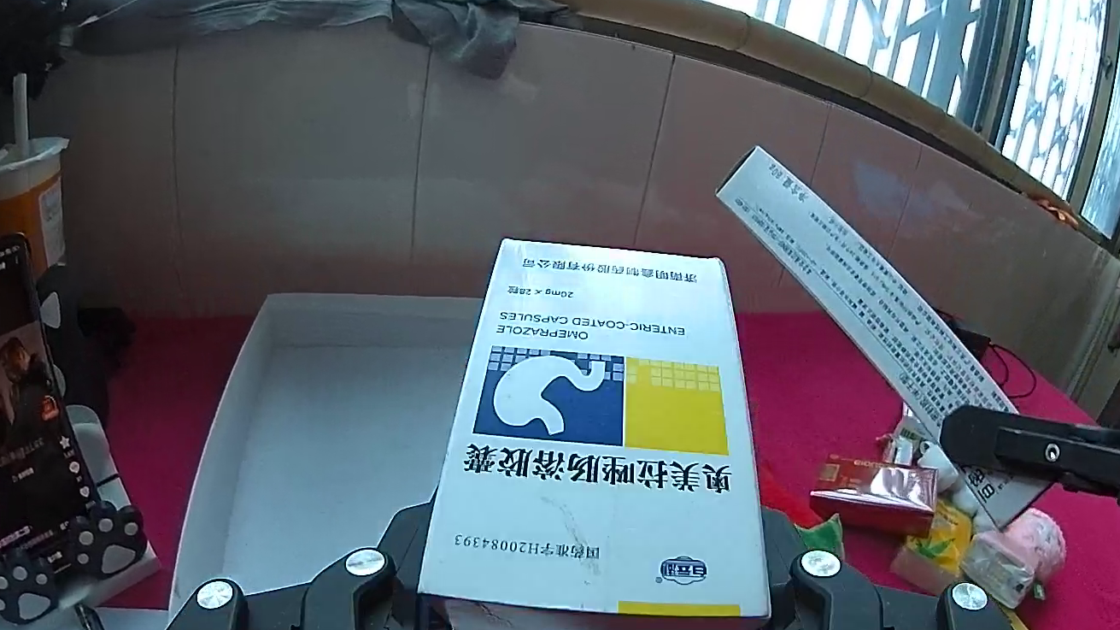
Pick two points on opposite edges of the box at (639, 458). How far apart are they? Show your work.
Real size ≈ 4.7 cm
Endpoints: (449, 442), (754, 468)
Apparent size = √((754 - 449)² + (468 - 442)²) = 306 px
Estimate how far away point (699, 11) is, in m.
0.401
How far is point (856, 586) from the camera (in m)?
0.067
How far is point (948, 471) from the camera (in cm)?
29.8
